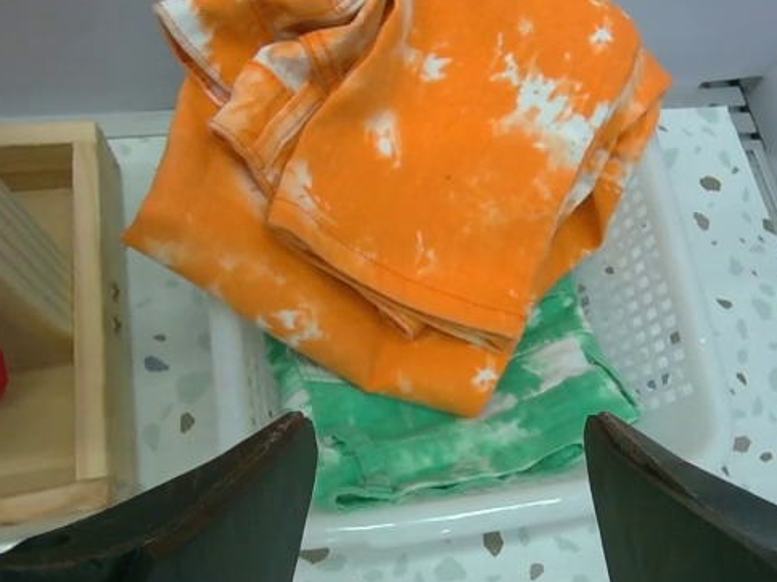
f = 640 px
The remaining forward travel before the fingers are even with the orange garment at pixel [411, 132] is 8.8 inches.
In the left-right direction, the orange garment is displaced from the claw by 0.9 inches to the left.
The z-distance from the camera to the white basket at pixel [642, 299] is 15.5 inches.
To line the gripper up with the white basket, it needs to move 4.7 inches to the right.
